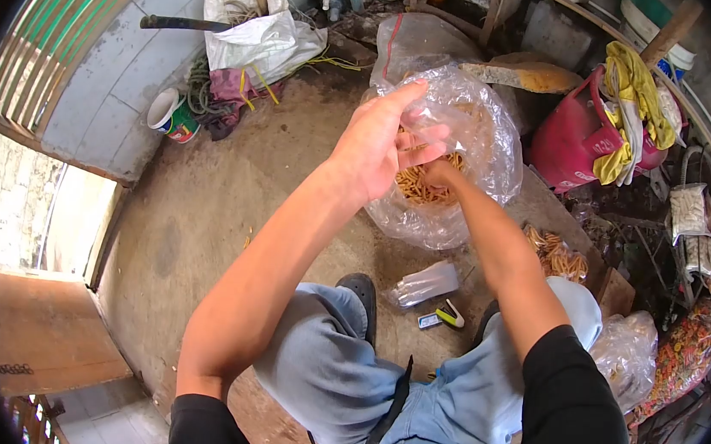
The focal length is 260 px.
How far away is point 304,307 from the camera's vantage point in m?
0.254

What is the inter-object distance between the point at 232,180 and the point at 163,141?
52.2 cm

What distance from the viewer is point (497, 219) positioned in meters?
0.305

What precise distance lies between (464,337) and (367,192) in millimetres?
630

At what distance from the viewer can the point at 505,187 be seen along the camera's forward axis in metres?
0.488

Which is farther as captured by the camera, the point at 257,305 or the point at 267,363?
the point at 267,363

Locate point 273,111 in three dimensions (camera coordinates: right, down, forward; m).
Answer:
(-0.293, -0.389, 0.839)

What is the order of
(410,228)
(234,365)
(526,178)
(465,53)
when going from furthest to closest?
(526,178), (465,53), (410,228), (234,365)

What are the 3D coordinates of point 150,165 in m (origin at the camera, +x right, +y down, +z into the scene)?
(-0.949, -0.260, 0.920)

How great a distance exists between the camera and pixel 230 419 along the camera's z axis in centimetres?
18.5

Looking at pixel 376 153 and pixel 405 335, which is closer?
pixel 376 153

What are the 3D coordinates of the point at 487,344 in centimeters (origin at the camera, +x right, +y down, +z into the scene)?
(18.0, 16.9, 29.9)

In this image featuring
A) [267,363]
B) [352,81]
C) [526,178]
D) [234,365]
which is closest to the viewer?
[234,365]

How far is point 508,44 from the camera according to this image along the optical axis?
724mm

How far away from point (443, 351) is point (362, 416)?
1.404ft

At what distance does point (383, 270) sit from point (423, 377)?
34.7cm

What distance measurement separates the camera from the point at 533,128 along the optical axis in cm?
66.3

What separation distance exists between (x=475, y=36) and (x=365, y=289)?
89.2cm

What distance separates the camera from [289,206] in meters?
0.212

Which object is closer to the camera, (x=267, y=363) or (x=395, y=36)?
(x=267, y=363)

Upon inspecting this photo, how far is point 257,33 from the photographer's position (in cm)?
59.3

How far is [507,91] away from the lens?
1.975 feet

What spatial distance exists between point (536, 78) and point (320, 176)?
2.023 feet
